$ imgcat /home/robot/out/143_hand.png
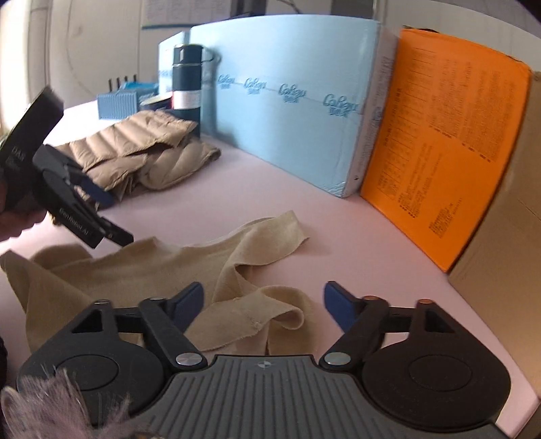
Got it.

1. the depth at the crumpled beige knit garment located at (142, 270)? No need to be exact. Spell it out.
two hundred twenty-seven millimetres
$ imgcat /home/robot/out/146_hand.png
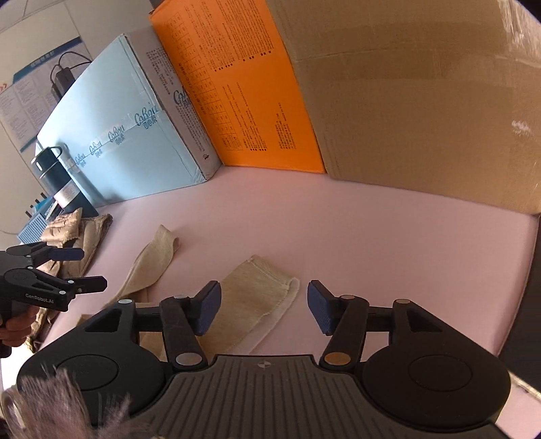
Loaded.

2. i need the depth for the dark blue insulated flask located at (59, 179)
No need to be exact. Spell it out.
four hundred thirty-two millimetres
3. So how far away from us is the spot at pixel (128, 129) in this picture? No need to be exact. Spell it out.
three hundred forty-nine millimetres
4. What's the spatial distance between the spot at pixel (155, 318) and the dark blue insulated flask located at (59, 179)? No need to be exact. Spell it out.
five hundred sixty-six millimetres
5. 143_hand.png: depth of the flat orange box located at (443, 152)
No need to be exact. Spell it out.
two hundred forty-three millimetres
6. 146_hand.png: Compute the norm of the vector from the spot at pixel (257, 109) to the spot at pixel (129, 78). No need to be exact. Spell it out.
one hundred ninety-seven millimetres
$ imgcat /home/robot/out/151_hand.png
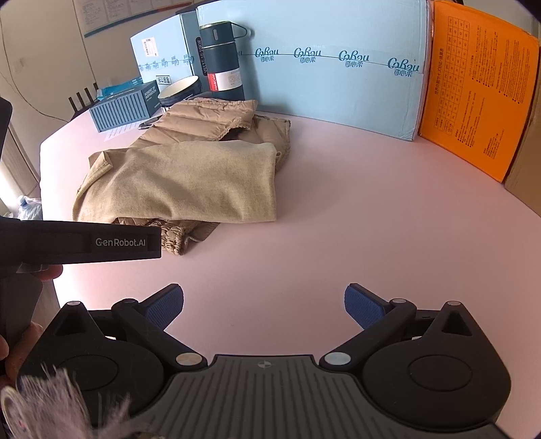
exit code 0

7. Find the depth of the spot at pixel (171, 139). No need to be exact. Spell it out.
three hundred ninety-two millimetres
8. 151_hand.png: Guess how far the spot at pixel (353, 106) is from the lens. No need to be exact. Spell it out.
four hundred ten millimetres
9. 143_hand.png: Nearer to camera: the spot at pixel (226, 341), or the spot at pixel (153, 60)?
the spot at pixel (226, 341)
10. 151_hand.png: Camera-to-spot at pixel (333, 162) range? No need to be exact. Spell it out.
three hundred sixty-eight millimetres
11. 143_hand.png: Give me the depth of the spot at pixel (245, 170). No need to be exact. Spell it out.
four hundred thirty-one millimetres
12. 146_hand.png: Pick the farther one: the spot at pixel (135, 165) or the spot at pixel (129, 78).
the spot at pixel (135, 165)
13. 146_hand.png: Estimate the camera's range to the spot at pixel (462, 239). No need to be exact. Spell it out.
one hundred sixty-one millimetres
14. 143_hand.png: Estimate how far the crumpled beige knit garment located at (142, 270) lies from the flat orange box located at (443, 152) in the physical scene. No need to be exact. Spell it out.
three hundred sixty-seven millimetres
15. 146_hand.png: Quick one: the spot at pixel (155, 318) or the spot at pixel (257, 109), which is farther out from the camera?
the spot at pixel (257, 109)
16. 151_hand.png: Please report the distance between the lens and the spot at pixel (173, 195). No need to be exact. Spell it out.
two hundred eighty-one millimetres
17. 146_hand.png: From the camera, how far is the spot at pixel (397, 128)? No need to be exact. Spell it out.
one hundred eighty-two millimetres
